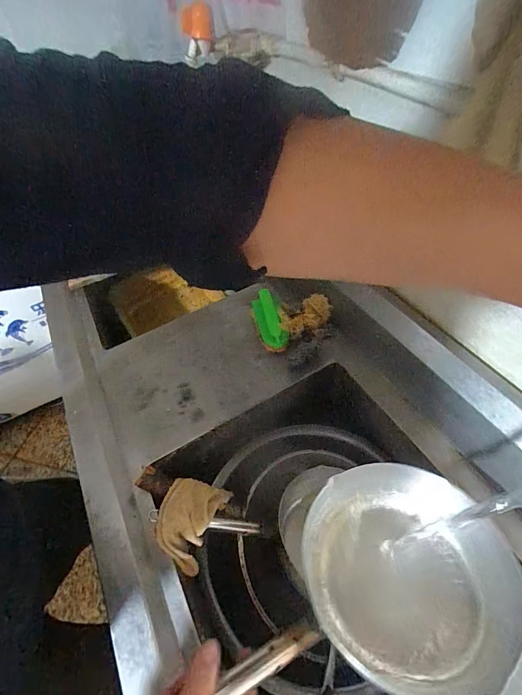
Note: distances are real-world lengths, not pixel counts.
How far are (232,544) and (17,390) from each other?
4.108 ft

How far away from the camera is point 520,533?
0.471 meters

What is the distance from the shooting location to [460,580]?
1.411ft

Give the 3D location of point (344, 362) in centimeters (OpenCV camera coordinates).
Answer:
(16.3, 3.0, 65.8)

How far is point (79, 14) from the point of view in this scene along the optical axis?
0.120 m

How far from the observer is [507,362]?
1.488ft

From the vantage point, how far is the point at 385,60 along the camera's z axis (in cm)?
42.5

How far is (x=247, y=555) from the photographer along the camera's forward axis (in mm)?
598

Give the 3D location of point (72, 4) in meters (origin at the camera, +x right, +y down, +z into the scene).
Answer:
(-0.064, -0.116, 0.114)

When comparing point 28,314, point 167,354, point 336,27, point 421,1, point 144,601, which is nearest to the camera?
point 421,1

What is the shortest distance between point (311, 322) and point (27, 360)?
1.207 m

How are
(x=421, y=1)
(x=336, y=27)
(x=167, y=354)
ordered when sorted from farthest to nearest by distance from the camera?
(x=167, y=354), (x=336, y=27), (x=421, y=1)

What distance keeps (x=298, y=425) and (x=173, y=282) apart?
2.410 ft

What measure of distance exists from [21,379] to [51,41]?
4.988 feet

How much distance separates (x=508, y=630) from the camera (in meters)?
0.373

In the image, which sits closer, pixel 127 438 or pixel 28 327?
pixel 127 438

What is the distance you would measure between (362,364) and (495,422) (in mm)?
232

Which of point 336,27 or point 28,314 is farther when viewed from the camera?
point 28,314

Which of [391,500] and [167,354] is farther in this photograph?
[167,354]

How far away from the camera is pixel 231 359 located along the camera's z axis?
2.314ft

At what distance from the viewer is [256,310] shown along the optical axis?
75.1 centimetres

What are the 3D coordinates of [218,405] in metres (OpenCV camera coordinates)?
(-0.080, 0.111, 0.640)

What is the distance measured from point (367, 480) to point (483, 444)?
175mm
